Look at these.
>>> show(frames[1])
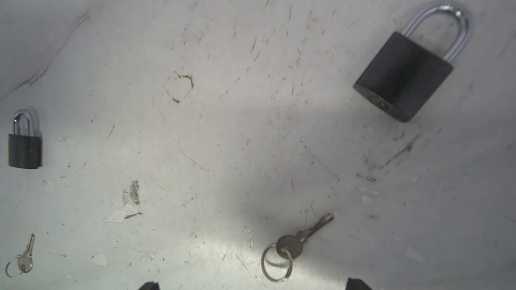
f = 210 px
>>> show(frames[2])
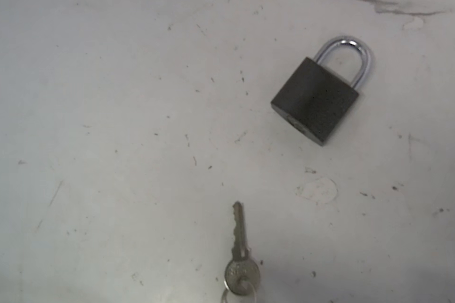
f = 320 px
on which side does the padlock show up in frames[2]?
Right
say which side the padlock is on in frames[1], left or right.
Right
